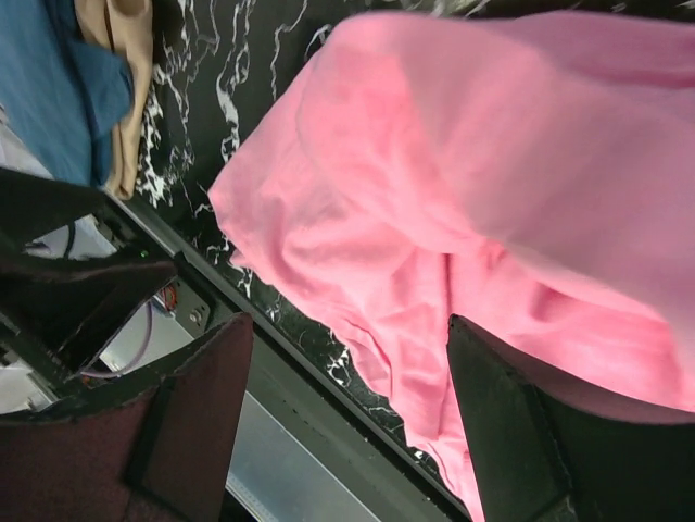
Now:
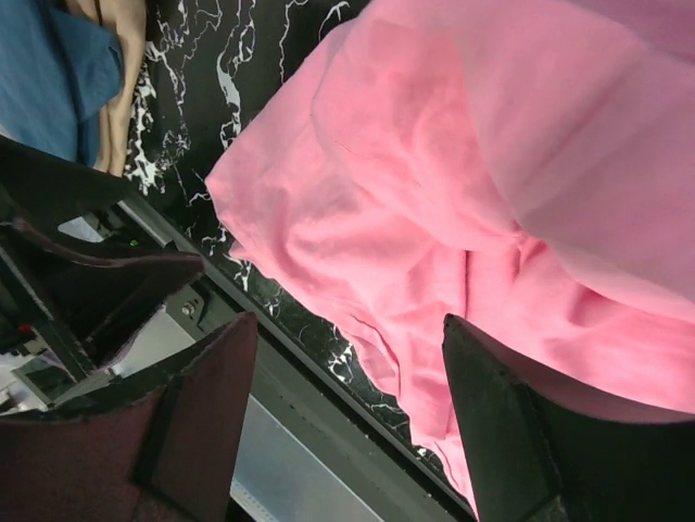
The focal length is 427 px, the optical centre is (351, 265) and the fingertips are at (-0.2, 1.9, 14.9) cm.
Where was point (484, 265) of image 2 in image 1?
[463, 268]
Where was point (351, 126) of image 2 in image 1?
[332, 139]
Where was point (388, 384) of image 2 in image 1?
[381, 385]
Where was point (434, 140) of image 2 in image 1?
[406, 151]
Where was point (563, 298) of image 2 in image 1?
[525, 296]
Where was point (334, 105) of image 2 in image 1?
[316, 120]
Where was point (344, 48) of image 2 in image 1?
[318, 70]
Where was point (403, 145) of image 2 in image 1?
[379, 155]
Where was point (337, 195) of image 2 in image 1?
[326, 203]
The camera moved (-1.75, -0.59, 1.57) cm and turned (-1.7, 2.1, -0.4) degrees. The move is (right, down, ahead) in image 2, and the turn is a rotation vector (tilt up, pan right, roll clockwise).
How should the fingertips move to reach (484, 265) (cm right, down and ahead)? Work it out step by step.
In image 1: (463, 268)
Lens distortion: small
Corrected for the turn = (463, 268) rotated by (1.7, -2.1, 0.4) degrees = (446, 256)
Parallax in x = 446 - 484 = -38 px
Pixels from centre = 446 - 351 = 95 px
Depth = (focal length * move right - pixels from centre * move ahead) / parallax = (427 * (-1.75) - 95 * 1.57) / (-38) = (-747.25 - 149.15) / (-38) = -896.4 / (-38) = 23.6 cm
Right of the camera = (x - centre x) * depth / focal length = (484 - 351) * 23.6 / 427 = 7.4 cm
Down from the camera = (y - centre y) * depth / focal length = (265 - 265) * 23.6 / 427 = 0.0 cm
From the fingertips = (right, down, depth) - fingertips = (7.4, 0.0, 23.6) - (-0.2, 1.9, 14.9) = (7.6, -1.9, 8.7) cm
Is that point where the fingertips would close? no
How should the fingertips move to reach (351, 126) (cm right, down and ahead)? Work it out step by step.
In image 1: (332, 139)
Lens distortion: small
Corrected for the turn = (332, 139) rotated by (1.7, -2.1, 0.4) degrees = (317, 125)
Parallax in x = 317 - 351 = -34 px
Pixels from centre = 317 - 351 = -34 px
Depth = (focal length * move right - pixels from centre * move ahead) / parallax = (427 * (-1.75) - (-34) * 1.57) / (-34) = (-747.25 - (-53.38)) / (-34) = -693.87 / (-34) = 20.4 cm
Right of the camera = (x - centre x) * depth / focal length = (351 - 351) * 20.4 / 427 = 0.0 cm
Down from the camera = (y - centre y) * depth / focal length = (126 - 265) * 20.4 / 427 = -6.6 cm
From the fingertips = (right, down, depth) - fingertips = (0.0, -6.6, 20.4) - (-0.2, 1.9, 14.9) = (0.2, -8.5, 5.5) cm
Is that point where the fingertips would close? no
